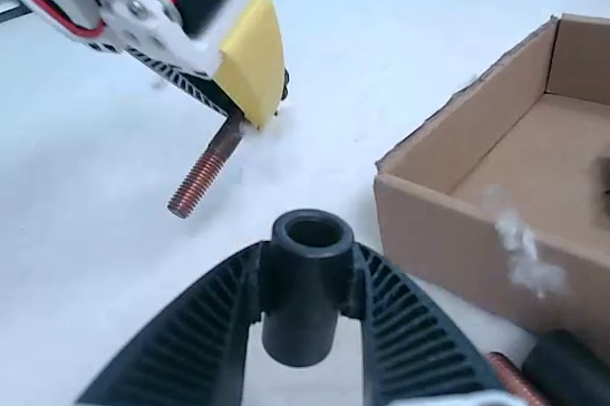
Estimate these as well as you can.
Prompt: What would you say the width of the black sleeve is? Measure in inches.
Response: ~1 inch

Prompt: What is the distance between the camera and the black sleeve? Measure in inches.
Response: ~5 inches

